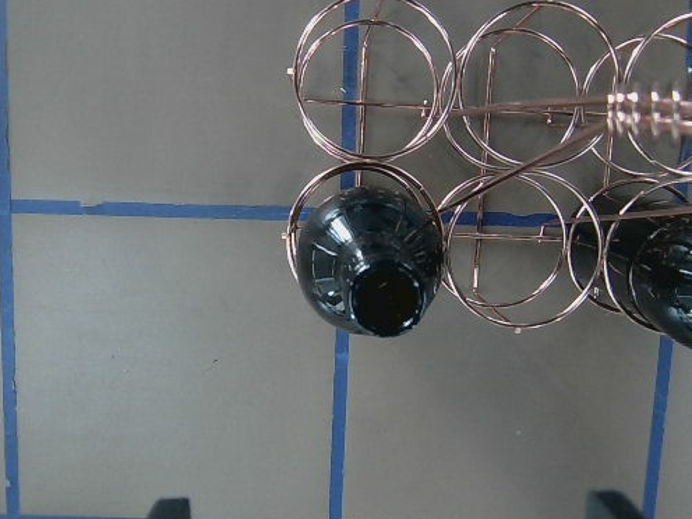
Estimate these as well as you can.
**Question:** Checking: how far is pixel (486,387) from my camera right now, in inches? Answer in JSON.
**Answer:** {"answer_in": 18.7}

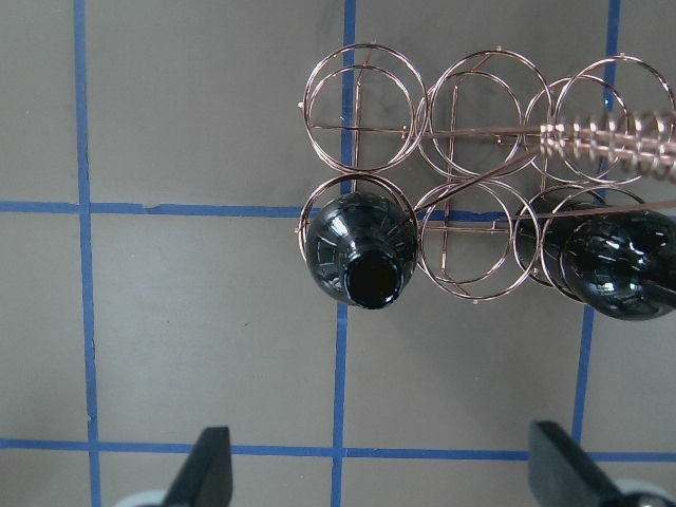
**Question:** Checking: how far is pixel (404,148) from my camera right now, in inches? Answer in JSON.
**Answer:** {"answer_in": 16.2}

